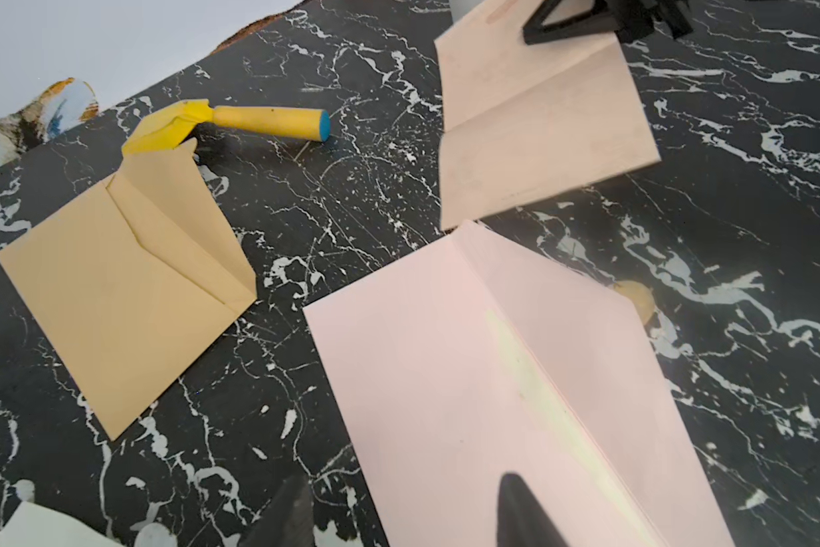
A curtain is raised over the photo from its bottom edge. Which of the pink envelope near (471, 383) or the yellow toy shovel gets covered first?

The pink envelope.

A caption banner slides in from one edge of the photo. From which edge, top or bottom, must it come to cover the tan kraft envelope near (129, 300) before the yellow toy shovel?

Bottom.

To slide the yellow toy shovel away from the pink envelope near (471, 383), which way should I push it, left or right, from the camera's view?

Left.

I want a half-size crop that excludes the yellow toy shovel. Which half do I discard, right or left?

Left.

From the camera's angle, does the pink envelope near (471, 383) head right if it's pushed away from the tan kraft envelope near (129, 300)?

Yes.

